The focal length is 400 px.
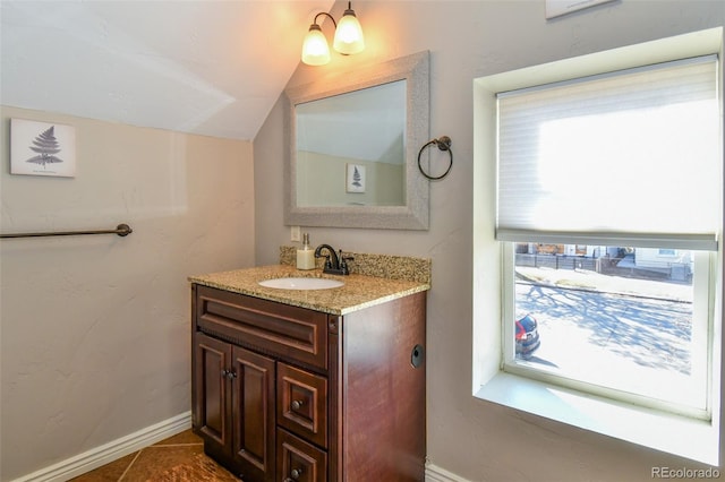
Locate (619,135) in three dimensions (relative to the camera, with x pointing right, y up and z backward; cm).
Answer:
(90, 37, -141)

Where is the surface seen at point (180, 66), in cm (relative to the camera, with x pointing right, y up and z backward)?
(-84, 81, -187)

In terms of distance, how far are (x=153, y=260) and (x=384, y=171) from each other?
127 centimetres

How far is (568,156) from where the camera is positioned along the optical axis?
4.95ft

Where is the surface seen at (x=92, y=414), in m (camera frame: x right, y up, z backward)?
(-1.27, -0.82, -1.90)

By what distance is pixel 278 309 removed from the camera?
1.50 metres

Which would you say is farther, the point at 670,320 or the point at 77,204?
the point at 77,204

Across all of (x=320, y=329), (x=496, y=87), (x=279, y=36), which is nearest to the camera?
(x=320, y=329)

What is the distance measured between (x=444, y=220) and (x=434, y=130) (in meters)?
0.38

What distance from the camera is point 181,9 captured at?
1.67 meters

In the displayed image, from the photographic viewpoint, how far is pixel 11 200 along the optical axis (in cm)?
164

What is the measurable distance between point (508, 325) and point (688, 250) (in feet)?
2.28

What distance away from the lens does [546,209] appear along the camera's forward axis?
1.56 m

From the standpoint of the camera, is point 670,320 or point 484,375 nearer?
point 670,320

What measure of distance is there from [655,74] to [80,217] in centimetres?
234

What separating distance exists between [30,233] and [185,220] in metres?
0.67

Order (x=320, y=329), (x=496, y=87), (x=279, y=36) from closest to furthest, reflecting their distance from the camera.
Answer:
(x=320, y=329)
(x=496, y=87)
(x=279, y=36)

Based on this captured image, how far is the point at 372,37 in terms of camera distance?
73.5 inches

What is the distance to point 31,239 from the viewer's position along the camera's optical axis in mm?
1694

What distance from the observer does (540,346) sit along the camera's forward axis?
1.69 metres

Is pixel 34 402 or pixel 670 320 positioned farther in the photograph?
pixel 34 402

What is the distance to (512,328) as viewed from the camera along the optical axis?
1.75m

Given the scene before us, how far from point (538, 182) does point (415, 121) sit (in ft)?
1.85
